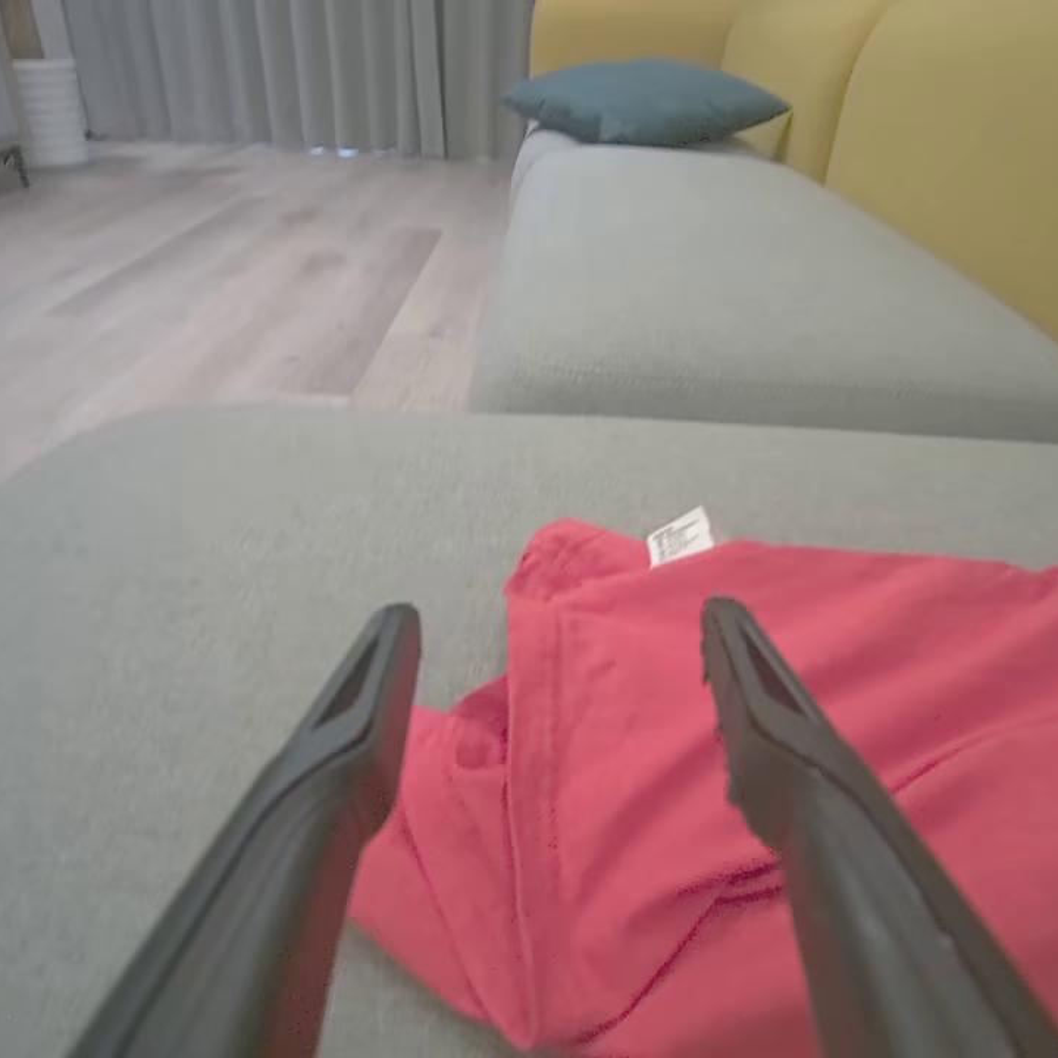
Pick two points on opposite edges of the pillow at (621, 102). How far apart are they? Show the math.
Real size ≈ 63.6 cm
Edges: (504, 102), (786, 102)
Size in the image = 786 − 504 = 282 px
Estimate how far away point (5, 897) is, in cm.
17.9
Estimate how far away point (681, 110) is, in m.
1.465
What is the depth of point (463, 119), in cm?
328.2
